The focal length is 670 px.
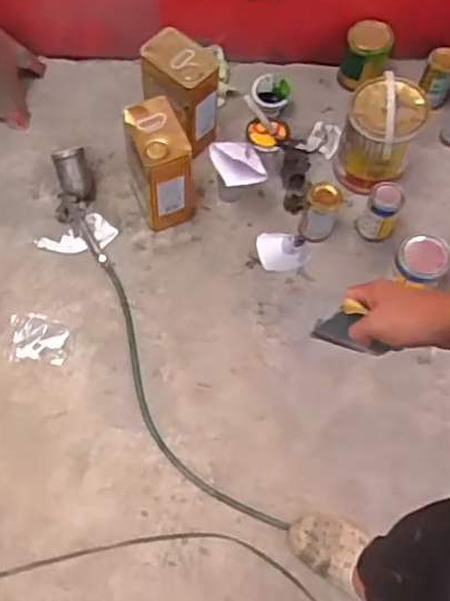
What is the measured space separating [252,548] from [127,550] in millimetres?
238

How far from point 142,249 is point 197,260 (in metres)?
0.130

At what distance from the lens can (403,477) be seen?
134.9 cm

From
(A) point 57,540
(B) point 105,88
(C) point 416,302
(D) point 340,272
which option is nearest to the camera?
(C) point 416,302

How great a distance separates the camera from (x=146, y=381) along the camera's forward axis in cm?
140.4

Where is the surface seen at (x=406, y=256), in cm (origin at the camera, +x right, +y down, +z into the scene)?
(35.4, -8.5, 141.0)

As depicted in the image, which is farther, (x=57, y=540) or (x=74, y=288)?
(x=74, y=288)

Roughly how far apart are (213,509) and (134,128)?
788mm

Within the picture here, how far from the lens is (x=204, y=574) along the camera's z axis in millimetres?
1244

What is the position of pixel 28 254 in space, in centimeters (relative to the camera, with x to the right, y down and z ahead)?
(-46.2, -10.8, 152.7)

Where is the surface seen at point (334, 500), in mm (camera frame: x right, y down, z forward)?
(202, 383, 1307)

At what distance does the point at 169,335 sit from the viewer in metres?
1.447

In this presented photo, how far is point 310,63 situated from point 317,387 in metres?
0.921

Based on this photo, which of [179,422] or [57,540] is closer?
[57,540]

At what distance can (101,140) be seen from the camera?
1.628m

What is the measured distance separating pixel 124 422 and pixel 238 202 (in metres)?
0.591

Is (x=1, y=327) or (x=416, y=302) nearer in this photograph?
(x=416, y=302)

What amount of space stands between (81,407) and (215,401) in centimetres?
28.2

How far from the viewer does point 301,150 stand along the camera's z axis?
64.31 inches

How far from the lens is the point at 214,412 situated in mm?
1398

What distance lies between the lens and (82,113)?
1687mm

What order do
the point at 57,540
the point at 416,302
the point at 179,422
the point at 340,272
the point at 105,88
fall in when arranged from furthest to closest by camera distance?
the point at 105,88
the point at 340,272
the point at 179,422
the point at 57,540
the point at 416,302

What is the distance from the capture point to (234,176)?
1.452 m
